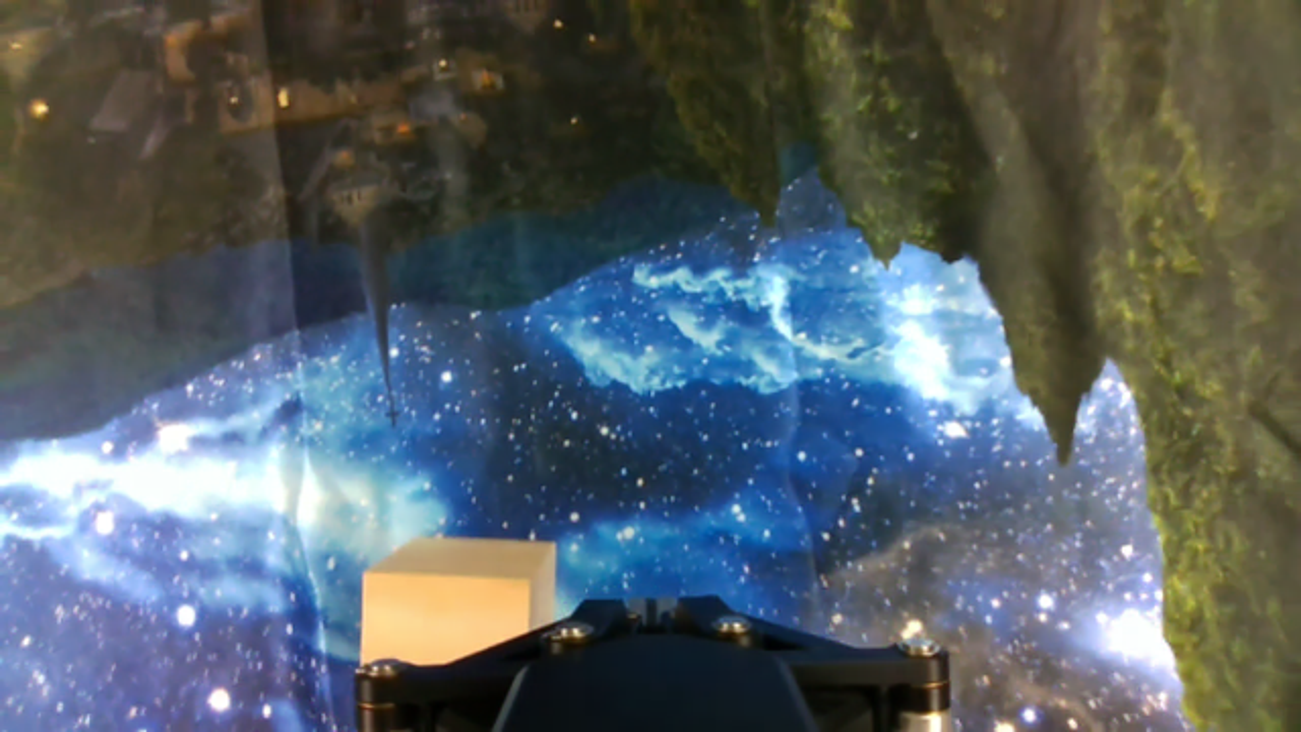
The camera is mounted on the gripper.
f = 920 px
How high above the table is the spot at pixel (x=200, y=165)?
Approx. 0.0 centimetres
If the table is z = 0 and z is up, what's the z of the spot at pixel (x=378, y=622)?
Approx. 6.0 centimetres
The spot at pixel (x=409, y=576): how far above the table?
Approx. 5.8 centimetres
